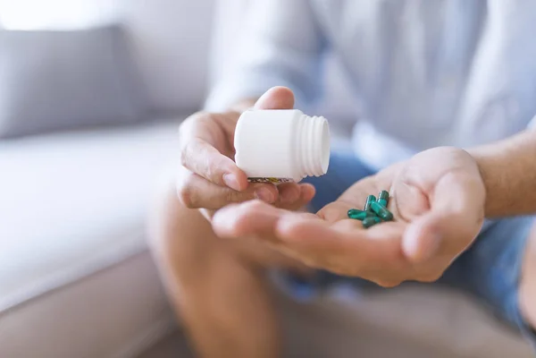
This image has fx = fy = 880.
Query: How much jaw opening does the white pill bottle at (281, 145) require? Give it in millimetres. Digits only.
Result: 52
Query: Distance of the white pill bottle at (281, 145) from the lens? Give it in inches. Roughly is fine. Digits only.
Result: 25
